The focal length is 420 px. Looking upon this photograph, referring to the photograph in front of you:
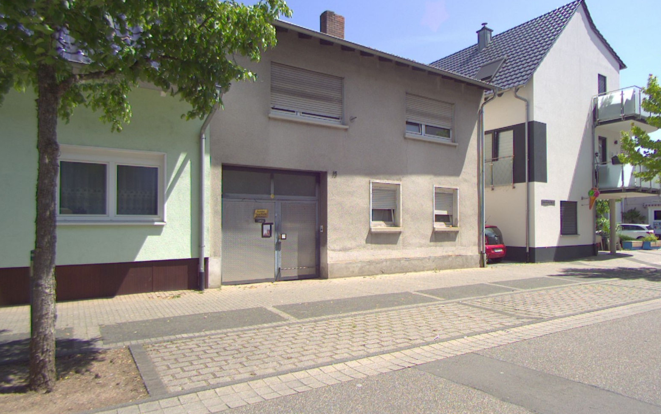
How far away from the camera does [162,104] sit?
885 centimetres

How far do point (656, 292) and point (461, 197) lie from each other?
6.14 metres

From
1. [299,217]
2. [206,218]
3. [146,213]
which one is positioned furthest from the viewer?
[299,217]

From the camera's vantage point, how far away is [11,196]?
7391 millimetres

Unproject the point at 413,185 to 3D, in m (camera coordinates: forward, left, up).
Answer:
(12.90, -2.55, 0.63)

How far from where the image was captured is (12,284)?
7363 mm

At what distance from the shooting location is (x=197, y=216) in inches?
357

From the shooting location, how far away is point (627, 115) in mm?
17977

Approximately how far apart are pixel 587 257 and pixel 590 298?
1038 cm

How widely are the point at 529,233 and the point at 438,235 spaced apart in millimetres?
5222

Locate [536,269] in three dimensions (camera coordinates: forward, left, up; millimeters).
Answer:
(13125, -6469, -1885)

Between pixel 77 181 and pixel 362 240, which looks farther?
pixel 362 240

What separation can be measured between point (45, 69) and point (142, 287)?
17.8ft

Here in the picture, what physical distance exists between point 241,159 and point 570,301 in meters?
7.52

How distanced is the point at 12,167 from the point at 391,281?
8.04m

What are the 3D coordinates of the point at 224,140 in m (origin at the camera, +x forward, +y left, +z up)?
(9.62, 2.42, 1.46)

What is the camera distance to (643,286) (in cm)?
980

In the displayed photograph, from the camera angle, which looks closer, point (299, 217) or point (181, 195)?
point (181, 195)

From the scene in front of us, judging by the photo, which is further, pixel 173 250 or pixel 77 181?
pixel 173 250

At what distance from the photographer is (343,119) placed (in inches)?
454

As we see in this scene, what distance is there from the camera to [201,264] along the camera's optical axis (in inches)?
363

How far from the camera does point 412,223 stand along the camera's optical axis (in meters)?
12.9

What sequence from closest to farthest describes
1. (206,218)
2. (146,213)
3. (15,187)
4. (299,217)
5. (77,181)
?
(15,187) < (77,181) < (146,213) < (206,218) < (299,217)
